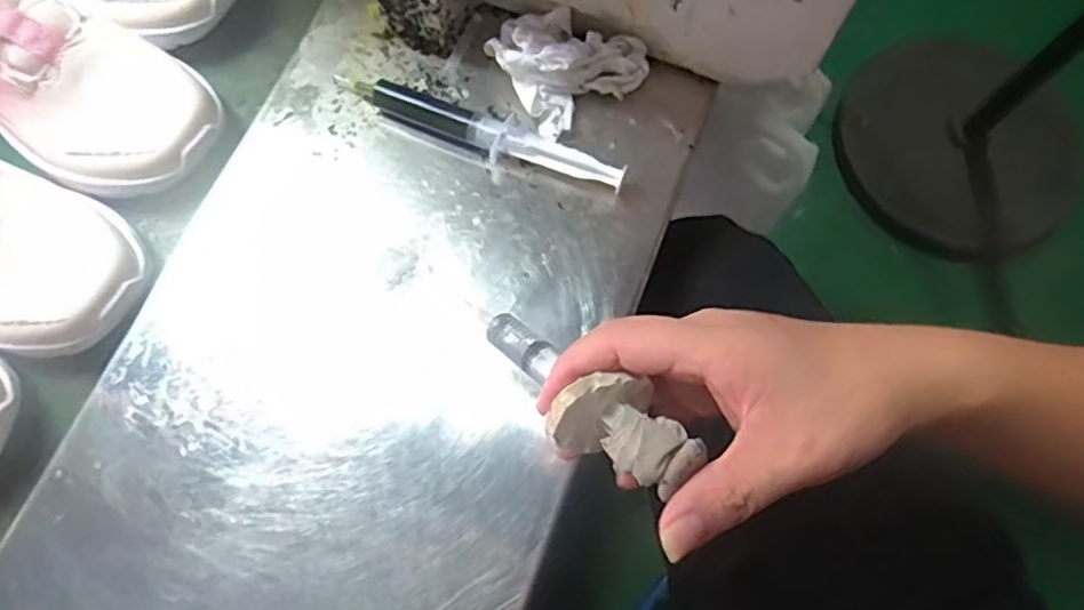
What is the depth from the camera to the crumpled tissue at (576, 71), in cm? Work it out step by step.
Edges: (528, 115), (641, 41)
Physical span across the view ≈ 7.6 cm
Span in pixels = √((641 - 528)² + (115 - 41)²) = 135 px
Focal length ≈ 710 px
Distance = focal length · physical span / span in pixels = 710 · 7.6 / 135 = 40.0 cm
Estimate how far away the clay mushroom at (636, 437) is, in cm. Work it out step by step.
Edges: (559, 392), (704, 466)
Physical span across the view ≈ 6.1 cm
Span in pixels = √((704 - 559)² + (466 - 392)²) = 163 px
Distance = focal length · physical span / span in pixels = 710 · 6.1 / 163 = 26.6 cm
